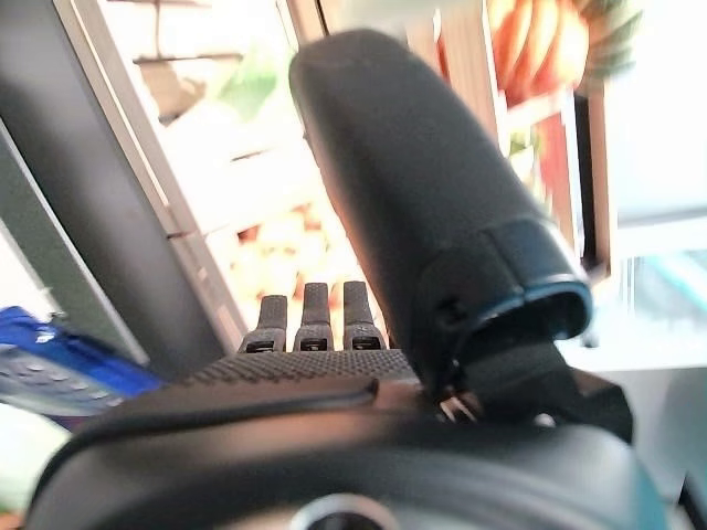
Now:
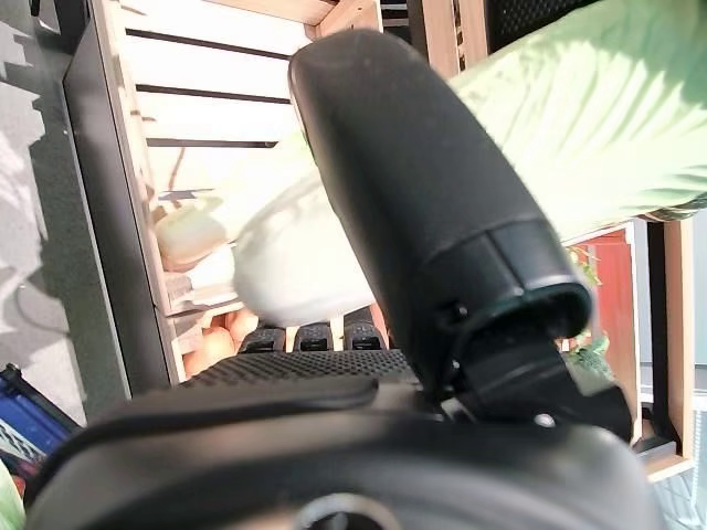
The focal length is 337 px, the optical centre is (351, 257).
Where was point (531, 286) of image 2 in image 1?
on the gripper
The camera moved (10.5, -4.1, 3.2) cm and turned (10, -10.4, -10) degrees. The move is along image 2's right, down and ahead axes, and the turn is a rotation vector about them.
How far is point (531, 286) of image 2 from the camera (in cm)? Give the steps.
In image 1: it moves with the camera, so can't triangulate
Depth by eye ≈ 5.0 cm
